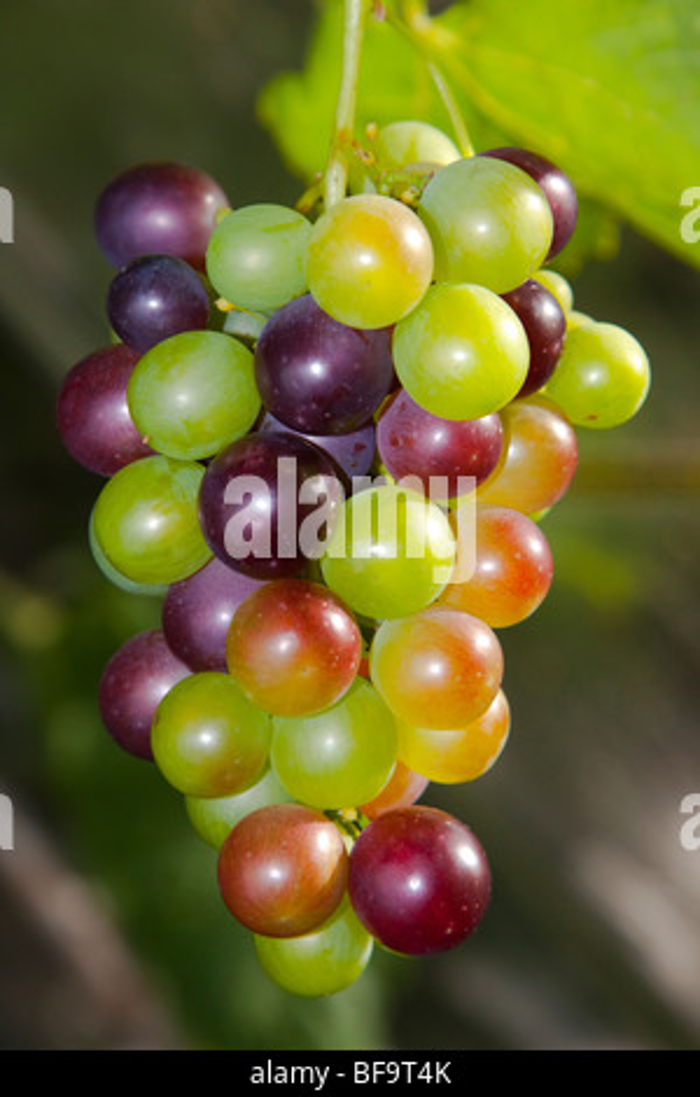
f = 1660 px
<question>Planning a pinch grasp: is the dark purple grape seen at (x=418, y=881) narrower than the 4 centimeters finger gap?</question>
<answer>Yes</answer>
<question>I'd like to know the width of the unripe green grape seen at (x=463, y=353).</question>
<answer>The unripe green grape seen at (x=463, y=353): about 1.6 centimeters.</answer>
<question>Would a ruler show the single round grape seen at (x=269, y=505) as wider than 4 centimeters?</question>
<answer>No</answer>
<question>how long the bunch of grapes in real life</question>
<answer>I make the bunch of grapes about 10.6 centimeters.</answer>
